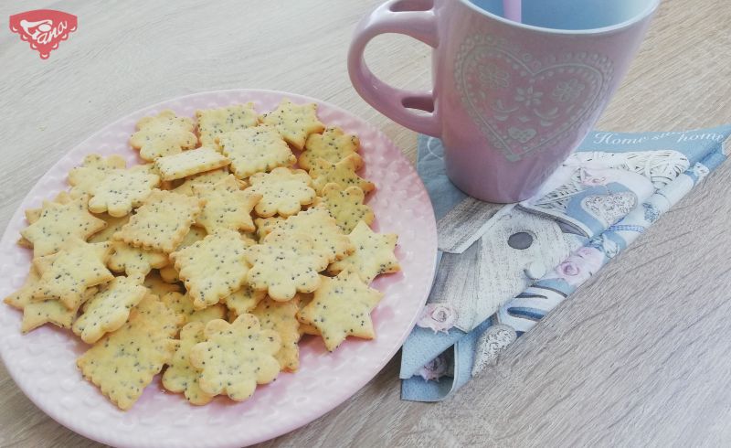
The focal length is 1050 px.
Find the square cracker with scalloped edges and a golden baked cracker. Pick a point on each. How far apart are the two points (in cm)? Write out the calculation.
Square cracker with scalloped edges: pixel (161, 221), depth ≈ 51.9 cm
Golden baked cracker: pixel (132, 353), depth ≈ 47.9 cm
Gap across the image ≈ 6.1 cm
Depth gap = 51.9 − 47.9 = 4.0 cm
Total distance = √(gap across the image² + depth gap²) = √(6.1² + 4.0²) = 7.3 cm
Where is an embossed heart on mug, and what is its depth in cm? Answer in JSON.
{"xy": [527, 94], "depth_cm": 47.8}
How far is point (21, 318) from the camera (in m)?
0.49
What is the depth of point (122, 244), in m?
0.52
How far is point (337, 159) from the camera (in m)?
0.56
